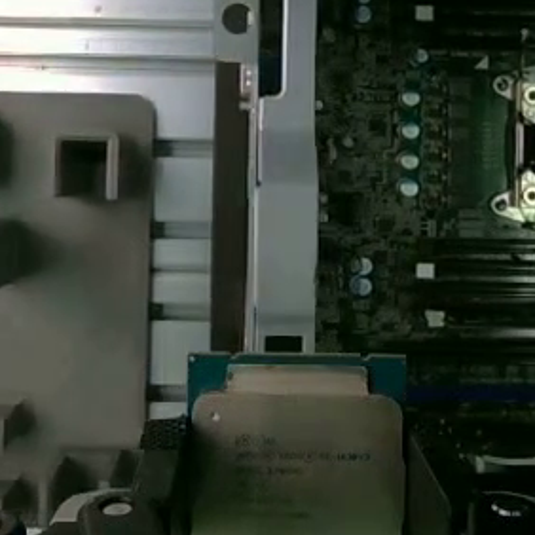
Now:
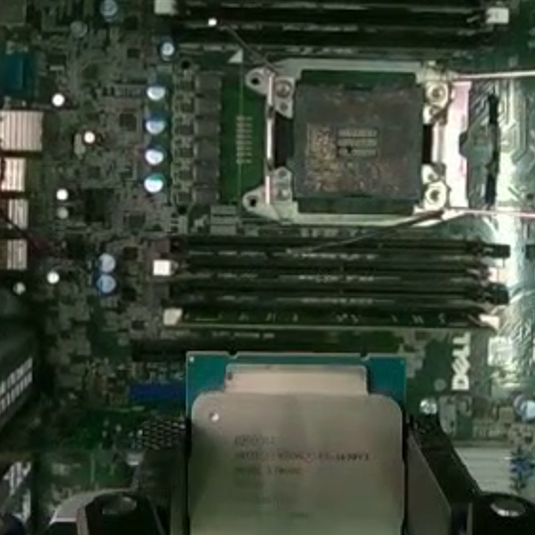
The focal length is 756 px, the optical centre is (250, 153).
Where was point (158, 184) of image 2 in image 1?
[414, 189]
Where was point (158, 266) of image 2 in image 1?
[421, 269]
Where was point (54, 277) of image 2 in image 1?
hidden
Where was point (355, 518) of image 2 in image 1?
moved
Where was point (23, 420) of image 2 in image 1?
hidden
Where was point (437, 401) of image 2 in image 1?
out of view
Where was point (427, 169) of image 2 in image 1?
out of view
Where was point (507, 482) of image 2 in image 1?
out of view
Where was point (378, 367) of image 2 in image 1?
on the gripper
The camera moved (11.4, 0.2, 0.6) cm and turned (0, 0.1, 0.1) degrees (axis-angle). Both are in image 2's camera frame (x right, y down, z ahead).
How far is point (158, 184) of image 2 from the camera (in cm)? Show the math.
Same point in image 1: (414, 189)
Lens distortion: small
With the camera's turn undone = (414, 189) rotated by (0, -0.1, -0.1) degrees = (413, 189)
Parallax in x = 413 − 158 = 255 px
Pixels from centre = 413 − 250 = 163 px
Depth = (focal length × move right − pixels from centre × move ahead) ÷ parallax = (756 × 11.4 − 163 × 0.6) ÷ 255 = (8618.4 − 97.8) ÷ 255 = 8520.6 ÷ 255 = 33.4 cm
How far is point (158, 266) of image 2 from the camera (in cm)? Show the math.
Same point in image 1: (421, 269)
Lens distortion: small
With the camera's turn undone = (421, 269) rotated by (0, -0.1, -0.1) degrees = (420, 269)
Parallax in x = 420 − 158 = 262 px
Pixels from centre = 420 − 250 = 170 px
Depth = (focal length × move right − pixels from centre × move ahead) ÷ parallax = (756 × 11.4 − 170 × 0.6) ÷ 262 = (8618.4 − 102) ÷ 262 = 8516.4 ÷ 262 = 32.5 cm
